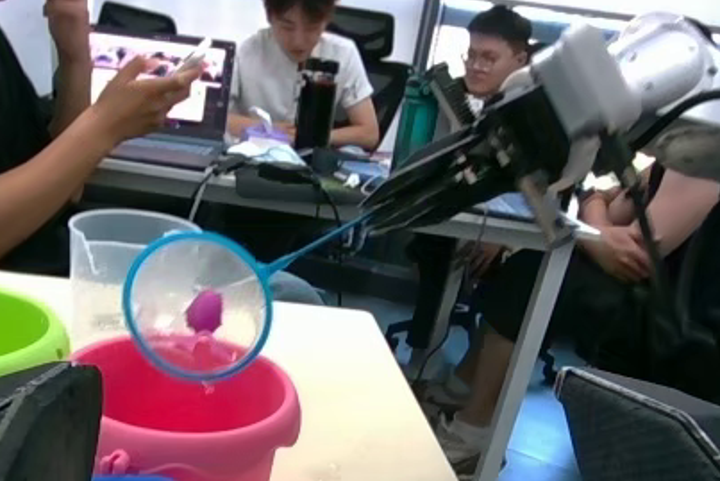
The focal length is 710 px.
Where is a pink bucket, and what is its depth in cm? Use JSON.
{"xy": [208, 437], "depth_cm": 28.0}
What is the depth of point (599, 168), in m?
0.370
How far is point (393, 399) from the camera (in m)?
0.526
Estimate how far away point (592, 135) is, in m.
0.352
